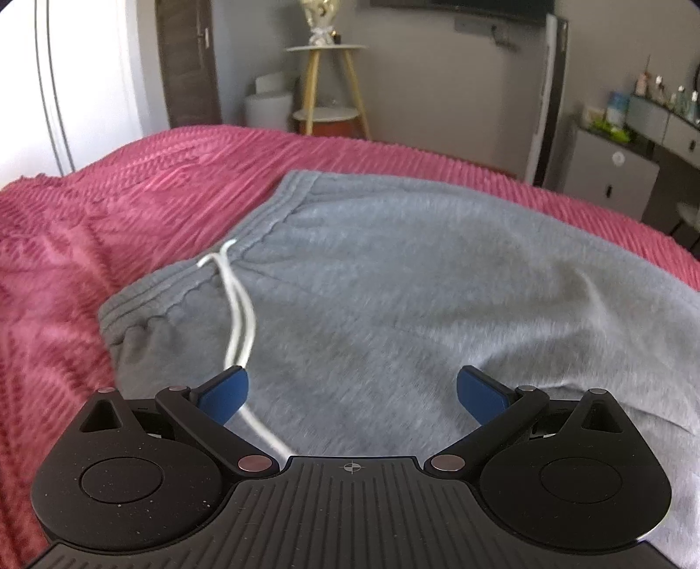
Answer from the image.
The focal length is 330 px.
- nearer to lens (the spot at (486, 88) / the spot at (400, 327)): The spot at (400, 327).
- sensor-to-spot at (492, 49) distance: 129.1 cm.
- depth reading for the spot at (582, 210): 45.8 cm.
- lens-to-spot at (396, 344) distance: 23.2 cm.
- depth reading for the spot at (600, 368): 17.5 cm.
